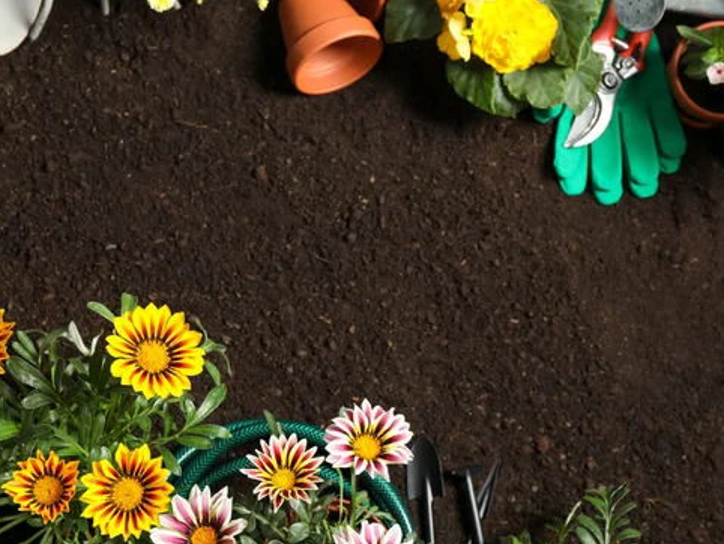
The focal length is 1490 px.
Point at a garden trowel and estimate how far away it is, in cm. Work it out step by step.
Position in the image: (425, 483)
Edge pixels: (422, 435), (428, 543)
Span in the image = sqrt((428 - 422)**2 + (543 - 435)**2) = 108 px
True span ~ 9.8 cm
Distance from the camera = focal length * true span / span in the image = 1490 * 9.8 / 108 = 135.2 cm
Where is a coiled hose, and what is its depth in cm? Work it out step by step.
Position in the image: (260, 429)
Edge pixels: (179, 450), (395, 489)
Span in the image = sqrt((395 - 179)**2 + (489 - 450)**2) = 219 px
True span ~ 19.0 cm
Distance from the camera = focal length * true span / span in the image = 1490 * 19.0 / 219 = 129.3 cm
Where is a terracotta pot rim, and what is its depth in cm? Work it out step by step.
Position in the image: (684, 95)
Edge pixels: (697, 26), (702, 122)
Span in the image = sqrt((702 - 697)**2 + (122 - 26)**2) = 96 px
True span ~ 9.5 cm
Distance from the camera = focal length * true span / span in the image = 1490 * 9.5 / 96 = 147.4 cm
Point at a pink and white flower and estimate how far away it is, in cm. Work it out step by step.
Position in the image: (368, 439)
Edge pixels: (325, 438), (410, 439)
Span in the image = sqrt((410 - 325)**2 + (439 - 438)**2) = 85 px
True span ~ 6.1 cm
Distance from the camera = focal length * true span / span in the image = 1490 * 6.1 / 85 = 106.9 cm
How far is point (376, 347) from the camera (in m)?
1.445
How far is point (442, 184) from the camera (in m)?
1.477
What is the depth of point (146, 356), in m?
1.036
